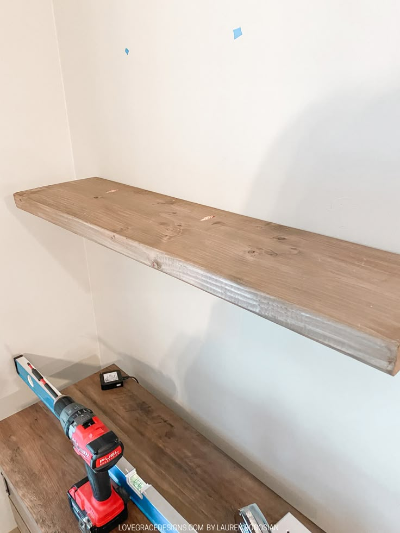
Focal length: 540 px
What's the actual width across the drill chuck at [72, 414]? (in inches) Digits only. Answer: 1.9
real length of the red power drill at [98, 462]? (in inches) Digits only. Answer: 8.5
Need the farther of the black power adapter at [113, 380] and the drill chuck at [72, 414] from the camera. Answer: black power adapter
Before I go further, how long is the black power adapter at [113, 380]? (in inches) Digits only. Answer: 2.9
Estimate, in the real 3D scene, the distance from the blue tool body at [117, 471] to the black power adapter at [113, 380]. (in inches) Digits only. Answer: 10.1
